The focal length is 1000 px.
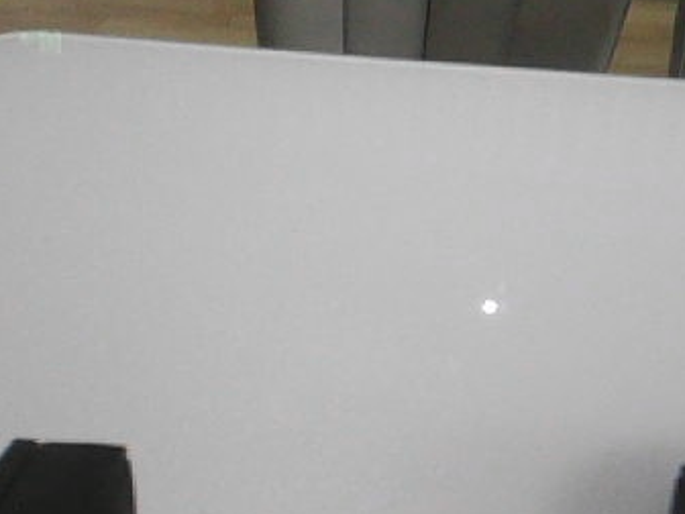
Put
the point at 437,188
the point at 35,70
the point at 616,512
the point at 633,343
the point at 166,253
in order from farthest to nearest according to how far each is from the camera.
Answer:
the point at 35,70 → the point at 437,188 → the point at 166,253 → the point at 633,343 → the point at 616,512

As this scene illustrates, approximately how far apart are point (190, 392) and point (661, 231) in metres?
0.34

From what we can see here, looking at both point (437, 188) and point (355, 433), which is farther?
point (437, 188)

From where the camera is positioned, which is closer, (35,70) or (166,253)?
(166,253)

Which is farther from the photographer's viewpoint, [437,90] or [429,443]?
[437,90]

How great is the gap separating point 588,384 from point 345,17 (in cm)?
80.4

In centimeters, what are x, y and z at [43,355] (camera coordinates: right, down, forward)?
(-15.9, 5.3, 54.7)

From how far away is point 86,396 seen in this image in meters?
0.52

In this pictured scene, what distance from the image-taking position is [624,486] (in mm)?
479

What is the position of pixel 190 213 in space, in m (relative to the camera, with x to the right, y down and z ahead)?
(-0.099, -0.029, 0.670)

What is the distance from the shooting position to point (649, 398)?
53.4cm

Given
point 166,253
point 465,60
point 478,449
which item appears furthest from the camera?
point 465,60

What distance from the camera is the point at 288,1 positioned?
118.3cm

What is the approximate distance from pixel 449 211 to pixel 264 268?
14.4cm

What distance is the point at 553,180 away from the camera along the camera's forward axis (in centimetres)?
72.9

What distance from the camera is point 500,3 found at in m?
1.24

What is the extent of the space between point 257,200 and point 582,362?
250 millimetres

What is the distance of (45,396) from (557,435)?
26.2 centimetres

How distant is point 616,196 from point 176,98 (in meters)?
0.35

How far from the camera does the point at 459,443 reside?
19.81 inches

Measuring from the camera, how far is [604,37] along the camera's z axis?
1.18 meters

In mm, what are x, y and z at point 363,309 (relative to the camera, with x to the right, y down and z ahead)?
(13, 31, 593)

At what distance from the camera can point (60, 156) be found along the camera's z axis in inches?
28.25
